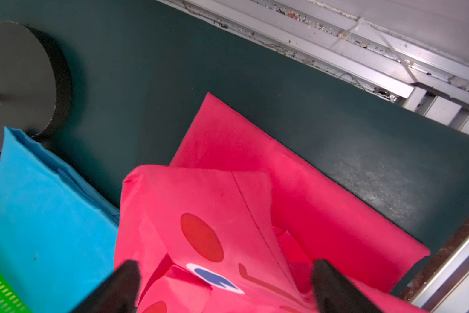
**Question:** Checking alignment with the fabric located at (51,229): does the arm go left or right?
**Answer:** Pretty sure it's left.

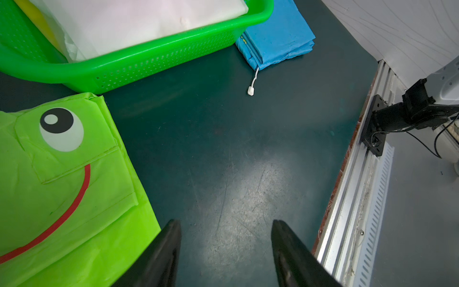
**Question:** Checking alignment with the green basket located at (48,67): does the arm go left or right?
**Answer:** Pretty sure it's left.

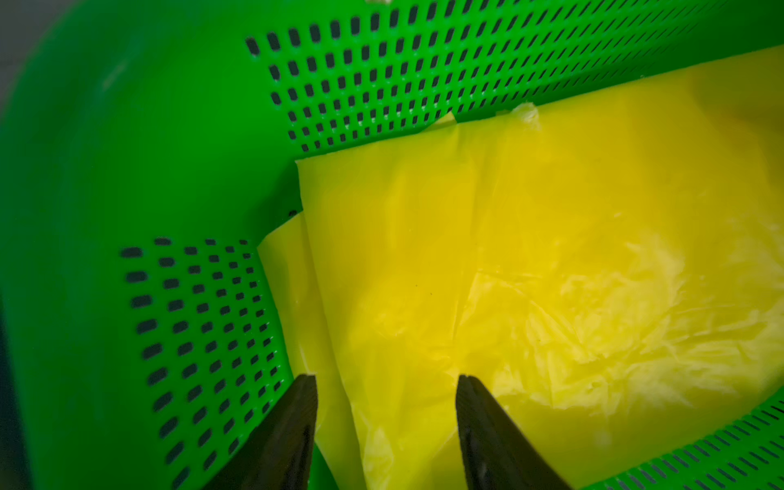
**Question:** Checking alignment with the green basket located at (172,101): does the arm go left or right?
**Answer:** Pretty sure it's left.

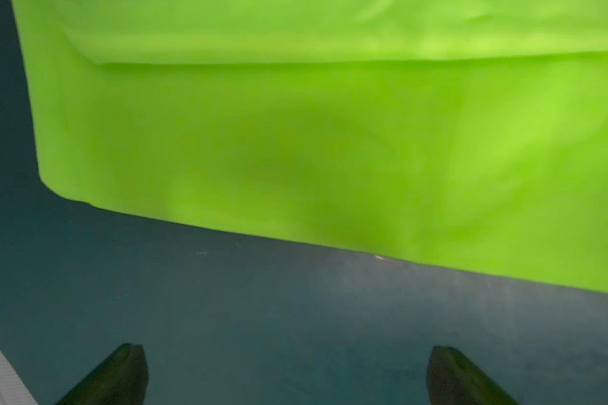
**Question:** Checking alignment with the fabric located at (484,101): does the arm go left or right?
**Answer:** Pretty sure it's right.

